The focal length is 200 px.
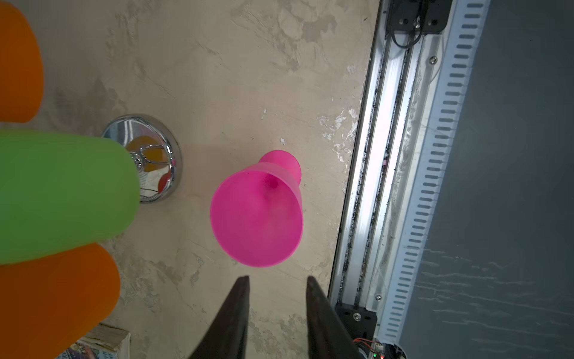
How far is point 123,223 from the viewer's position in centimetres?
16.2

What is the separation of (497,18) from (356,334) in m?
0.389

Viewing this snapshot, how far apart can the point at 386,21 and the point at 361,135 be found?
0.467 feet

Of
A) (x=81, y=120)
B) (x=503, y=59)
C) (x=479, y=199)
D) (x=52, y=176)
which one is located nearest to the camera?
(x=52, y=176)

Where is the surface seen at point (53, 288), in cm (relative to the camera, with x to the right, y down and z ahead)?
(-17.1, 8.2, 15.2)

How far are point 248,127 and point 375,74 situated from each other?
0.198 metres

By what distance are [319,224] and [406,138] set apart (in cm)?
17.9

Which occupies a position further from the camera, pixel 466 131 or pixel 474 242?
pixel 474 242

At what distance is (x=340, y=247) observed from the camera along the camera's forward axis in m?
0.342

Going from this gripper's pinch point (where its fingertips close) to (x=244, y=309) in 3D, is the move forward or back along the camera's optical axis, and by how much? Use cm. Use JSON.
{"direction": "back", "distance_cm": 1.7}

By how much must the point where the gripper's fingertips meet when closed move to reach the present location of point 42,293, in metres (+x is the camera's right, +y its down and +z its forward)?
(-0.172, 0.032, 0.052)

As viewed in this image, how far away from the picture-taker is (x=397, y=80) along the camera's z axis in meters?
0.281

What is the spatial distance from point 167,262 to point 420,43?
535 mm

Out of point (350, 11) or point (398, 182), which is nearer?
point (350, 11)

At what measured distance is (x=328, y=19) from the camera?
27.8 cm

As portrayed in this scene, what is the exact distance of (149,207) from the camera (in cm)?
37.2

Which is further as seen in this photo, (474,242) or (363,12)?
(474,242)

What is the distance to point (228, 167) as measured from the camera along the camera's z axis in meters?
0.338

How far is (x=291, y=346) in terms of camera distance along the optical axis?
396 mm

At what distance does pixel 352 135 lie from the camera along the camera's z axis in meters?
0.303

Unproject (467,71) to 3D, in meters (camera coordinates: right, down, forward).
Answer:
(0.254, -0.128, 0.267)

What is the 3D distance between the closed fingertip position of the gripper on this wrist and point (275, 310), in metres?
0.347

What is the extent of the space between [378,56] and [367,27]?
0.130 feet

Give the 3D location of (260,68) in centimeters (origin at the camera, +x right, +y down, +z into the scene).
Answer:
(-2.5, -14.8, 30.1)

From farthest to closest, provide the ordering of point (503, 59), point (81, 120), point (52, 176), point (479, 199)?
point (81, 120) > point (479, 199) > point (503, 59) > point (52, 176)

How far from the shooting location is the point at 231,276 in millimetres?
381

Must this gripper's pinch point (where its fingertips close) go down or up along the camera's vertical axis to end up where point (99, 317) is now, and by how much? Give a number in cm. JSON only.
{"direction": "down", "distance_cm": 7.3}
